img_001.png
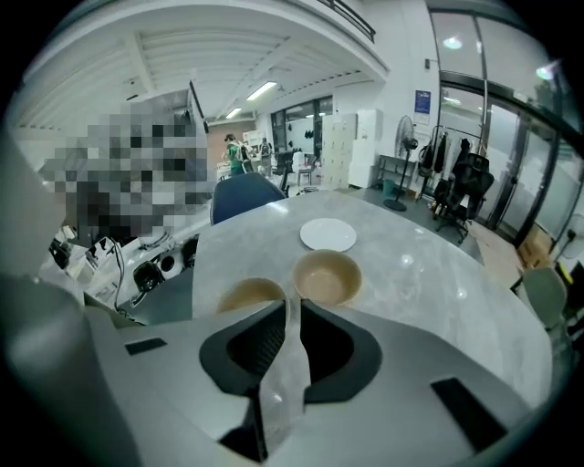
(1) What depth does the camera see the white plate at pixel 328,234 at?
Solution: It's roughly 1.2 feet from the lens.
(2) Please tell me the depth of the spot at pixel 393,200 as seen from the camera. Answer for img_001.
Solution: Around 6.9 feet.
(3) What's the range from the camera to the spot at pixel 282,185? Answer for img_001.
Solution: About 5.2 feet from the camera.
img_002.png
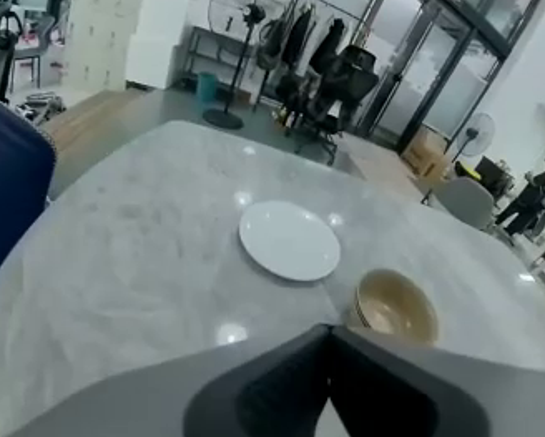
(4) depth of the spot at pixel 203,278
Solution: Its depth is about 0.9 feet.
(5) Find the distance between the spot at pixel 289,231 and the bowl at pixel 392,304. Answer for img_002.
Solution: Looks like 0.6 feet.
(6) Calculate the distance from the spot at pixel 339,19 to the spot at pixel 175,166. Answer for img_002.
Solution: Around 10.4 feet, point to point.
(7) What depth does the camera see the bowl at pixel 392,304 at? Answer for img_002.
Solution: Maybe 1.0 feet.
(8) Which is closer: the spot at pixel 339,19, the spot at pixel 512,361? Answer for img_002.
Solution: The spot at pixel 512,361 is in front.
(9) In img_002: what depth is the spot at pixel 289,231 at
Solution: Maybe 1.2 feet.
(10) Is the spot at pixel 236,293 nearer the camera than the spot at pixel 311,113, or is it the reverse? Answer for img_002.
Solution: The spot at pixel 236,293 is closer to the camera.
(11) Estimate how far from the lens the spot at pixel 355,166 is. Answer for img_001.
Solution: Somewhere near 8.8 feet.
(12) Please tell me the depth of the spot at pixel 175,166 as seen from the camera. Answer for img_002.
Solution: Roughly 1.4 feet.
